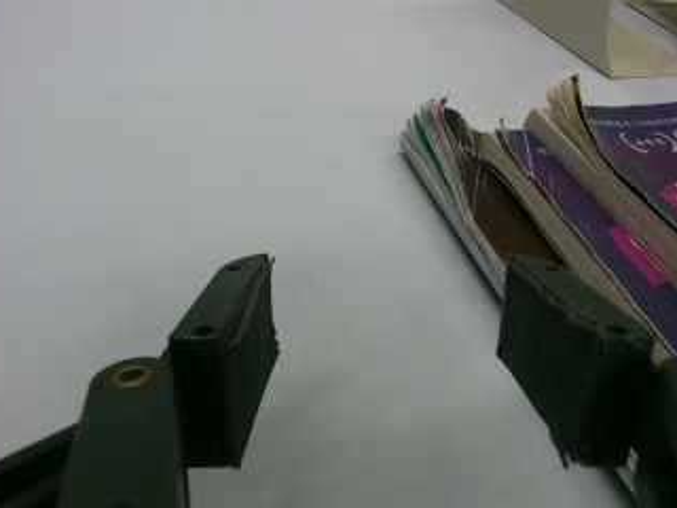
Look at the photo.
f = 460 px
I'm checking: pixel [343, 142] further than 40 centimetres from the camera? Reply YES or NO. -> NO
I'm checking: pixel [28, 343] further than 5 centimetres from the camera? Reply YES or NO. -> YES
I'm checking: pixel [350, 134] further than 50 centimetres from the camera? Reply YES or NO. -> NO
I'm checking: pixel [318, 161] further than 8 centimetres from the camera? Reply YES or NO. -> YES
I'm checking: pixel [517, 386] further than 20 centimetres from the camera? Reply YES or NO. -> NO
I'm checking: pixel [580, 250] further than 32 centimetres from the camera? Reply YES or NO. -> NO
